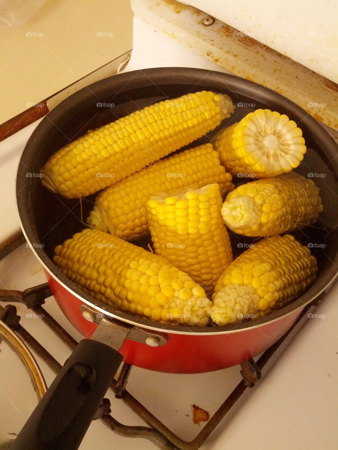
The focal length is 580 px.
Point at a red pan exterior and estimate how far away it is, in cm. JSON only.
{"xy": [183, 344], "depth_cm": 41.0}
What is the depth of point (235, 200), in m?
0.449
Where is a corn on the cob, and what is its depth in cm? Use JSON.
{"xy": [133, 143], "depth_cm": 49.9}
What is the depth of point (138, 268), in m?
0.438
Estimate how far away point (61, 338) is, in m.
0.492
